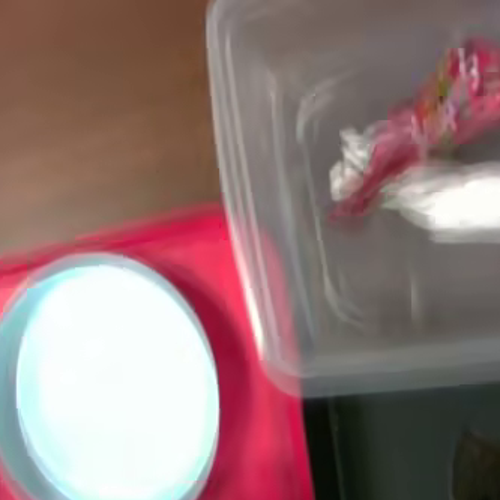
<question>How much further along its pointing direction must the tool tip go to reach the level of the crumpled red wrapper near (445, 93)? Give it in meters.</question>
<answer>Around 0.207 m</answer>
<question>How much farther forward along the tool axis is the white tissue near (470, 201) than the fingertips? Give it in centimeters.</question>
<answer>Around 16.2 cm</answer>
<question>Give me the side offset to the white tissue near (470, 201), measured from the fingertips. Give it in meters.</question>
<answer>Right by 0.126 m</answer>
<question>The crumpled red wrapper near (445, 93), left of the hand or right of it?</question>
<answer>Right</answer>
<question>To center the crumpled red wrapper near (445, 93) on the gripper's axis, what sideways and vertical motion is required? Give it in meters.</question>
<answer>Right by 0.123 m, up by 0.049 m</answer>
